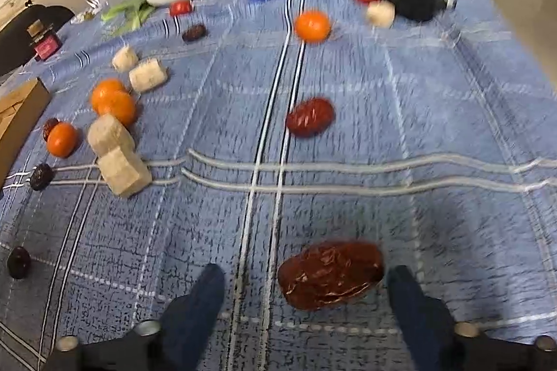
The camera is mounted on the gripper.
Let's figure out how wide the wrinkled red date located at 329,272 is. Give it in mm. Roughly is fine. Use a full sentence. A grasp on the wrinkled red date located at 329,272 requires a jaw opening of about 26 mm.
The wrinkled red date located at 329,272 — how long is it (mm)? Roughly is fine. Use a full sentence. The estimate for the length of the wrinkled red date located at 329,272 is 43 mm.
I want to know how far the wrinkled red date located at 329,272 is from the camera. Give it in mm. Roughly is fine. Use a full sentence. The range from the camera to the wrinkled red date located at 329,272 is 114 mm.
